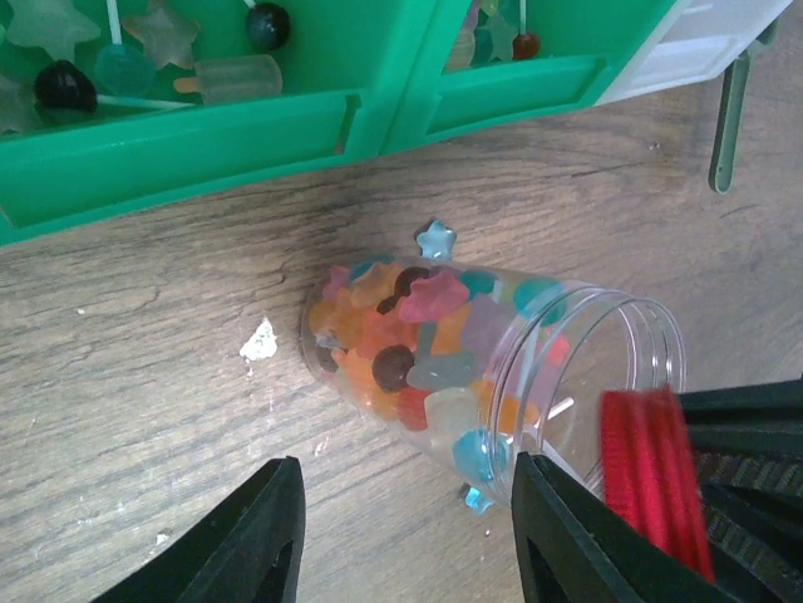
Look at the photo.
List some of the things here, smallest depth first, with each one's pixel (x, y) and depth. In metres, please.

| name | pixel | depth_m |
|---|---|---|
| orange candy | [483, 391] | 0.124 |
| clear plastic jar | [476, 367] | 0.127 |
| orange candy | [447, 341] | 0.137 |
| green plastic bin | [364, 79] | 0.141 |
| pink star candy | [432, 299] | 0.149 |
| dark brown round candy | [390, 367] | 0.150 |
| dark brown round candy | [267, 24] | 0.157 |
| orange candy | [379, 332] | 0.158 |
| dark brown round candy | [388, 304] | 0.161 |
| dark brown round candy | [403, 283] | 0.163 |
| orange candy | [358, 369] | 0.164 |
| orange candy | [375, 285] | 0.171 |
| orange candy | [346, 322] | 0.172 |
| dark brown round candy | [324, 356] | 0.183 |
| orange candy | [320, 317] | 0.185 |
| pink star candy | [339, 277] | 0.189 |
| blue star candy | [437, 243] | 0.228 |
| green plastic handle | [735, 76] | 0.325 |

